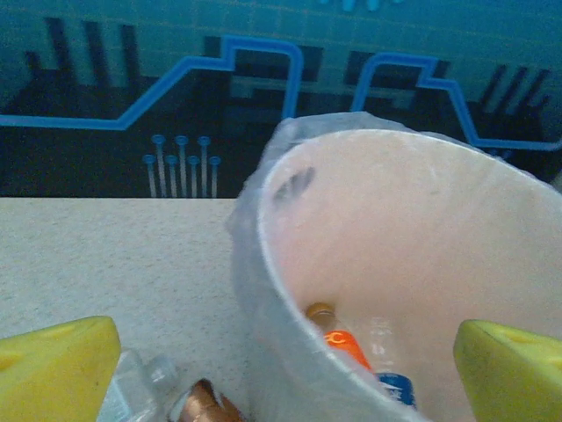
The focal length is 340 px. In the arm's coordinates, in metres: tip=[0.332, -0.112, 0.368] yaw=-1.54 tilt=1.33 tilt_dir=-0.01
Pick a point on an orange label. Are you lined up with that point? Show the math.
Orange label: at (338, 338)
Going straight down, the gripper lands: below the image
Offset right in the image ≈ 0.111 m
Offset up in the image ≈ 0.160 m
Image right, in the arm's axes = (cos(yaw), sin(yaw)) = (cos(-1.54), sin(-1.54)) = (0.031, -1.000)
Image up, in the arm's axes = (-sin(yaw), cos(yaw)) = (1.000, 0.031)
Move = offset right × image right + offset up × image up = 0.111 × (0.031, -1.000) + 0.160 × (1.000, 0.031) = (0.163, -0.106) m
Target = tip + move = (0.332, -0.112) + (0.163, -0.106) = (0.495, -0.218) m
Length of the move = √(0.163² + (-0.106)²) = 0.194 m
Lined up (within 0.02 m)? 0.194 ≥ 0.02, so no
